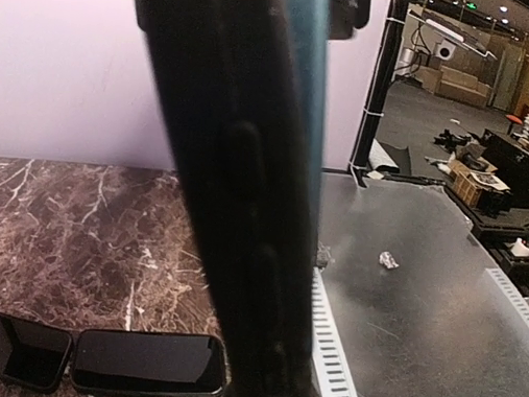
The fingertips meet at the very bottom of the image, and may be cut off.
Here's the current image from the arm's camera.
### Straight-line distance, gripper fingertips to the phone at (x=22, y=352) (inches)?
Around 12.8 in.

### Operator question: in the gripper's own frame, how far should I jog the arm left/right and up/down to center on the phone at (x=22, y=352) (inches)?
9.7 in left, 6.5 in down.

